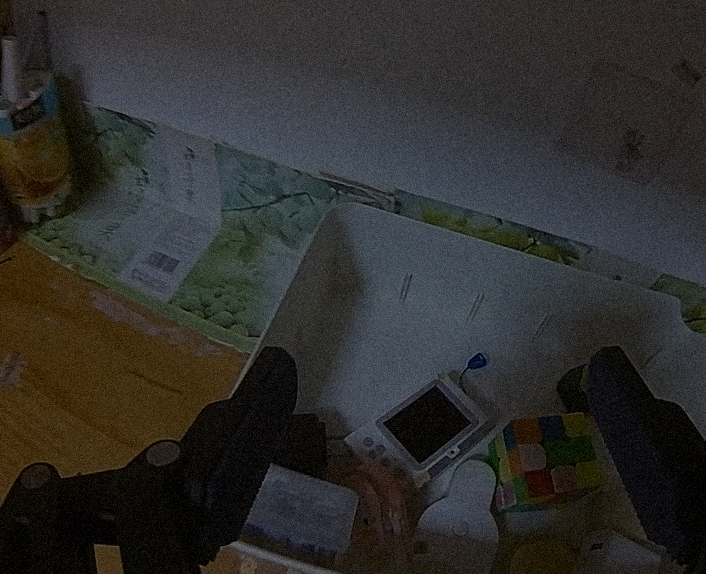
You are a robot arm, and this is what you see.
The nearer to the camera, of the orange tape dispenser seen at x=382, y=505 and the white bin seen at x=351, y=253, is the orange tape dispenser.
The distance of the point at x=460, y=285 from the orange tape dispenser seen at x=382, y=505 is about 18 cm.
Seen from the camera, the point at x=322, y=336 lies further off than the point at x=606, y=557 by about 14 cm.
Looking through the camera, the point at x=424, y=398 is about 32 cm away.
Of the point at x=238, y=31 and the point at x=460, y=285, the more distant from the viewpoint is the point at x=460, y=285.
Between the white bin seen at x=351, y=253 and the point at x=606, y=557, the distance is 29 cm.
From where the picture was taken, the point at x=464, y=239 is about 34 cm away.
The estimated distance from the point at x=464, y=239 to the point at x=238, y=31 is 22 cm.
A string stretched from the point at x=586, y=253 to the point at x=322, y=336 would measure 21 cm.
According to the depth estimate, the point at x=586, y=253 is 33 cm from the camera.
